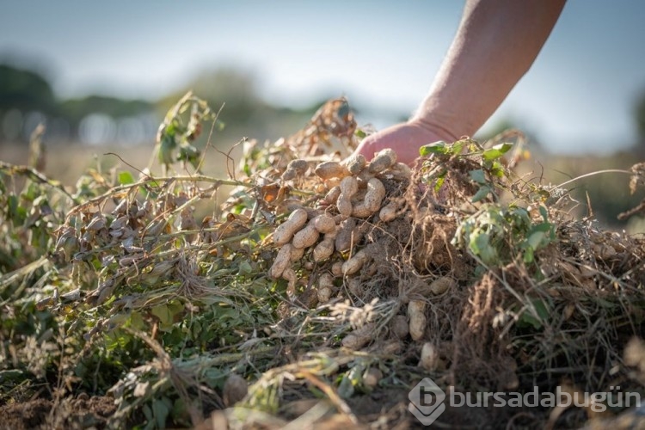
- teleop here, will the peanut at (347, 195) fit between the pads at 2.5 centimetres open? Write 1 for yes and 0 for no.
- 1
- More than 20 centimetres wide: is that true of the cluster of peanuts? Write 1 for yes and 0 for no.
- 0
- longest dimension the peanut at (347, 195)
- about 3.7 centimetres
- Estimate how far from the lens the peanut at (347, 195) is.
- about 74.7 centimetres
